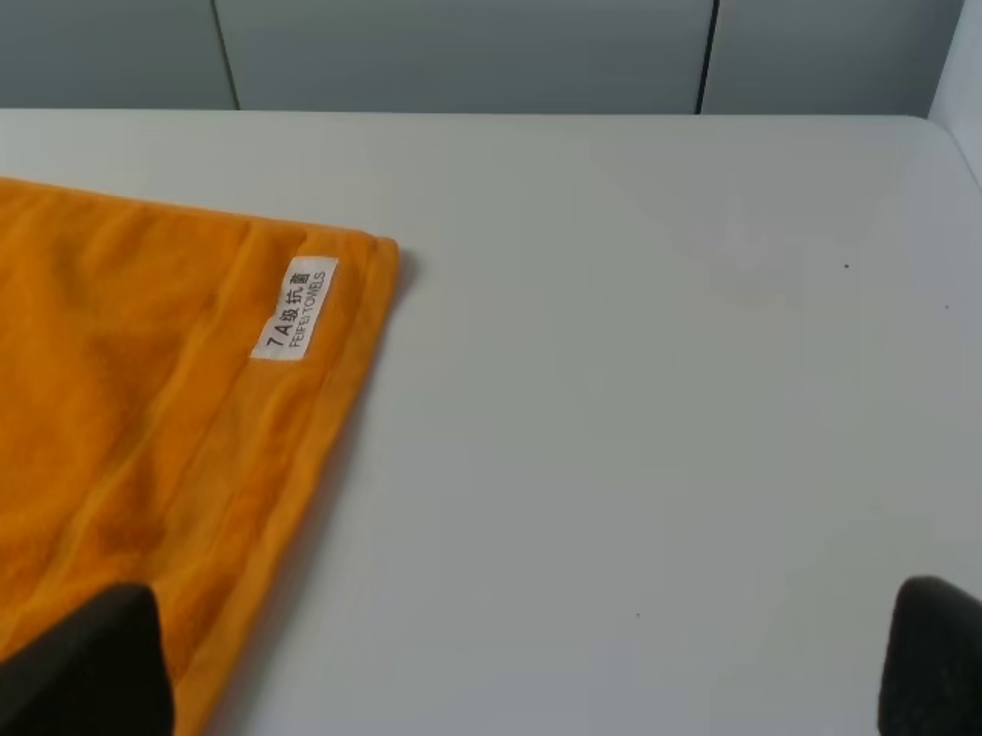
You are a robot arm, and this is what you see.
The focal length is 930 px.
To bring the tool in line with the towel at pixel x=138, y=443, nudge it left.
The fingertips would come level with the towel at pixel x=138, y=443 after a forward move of 29.8 centimeters.
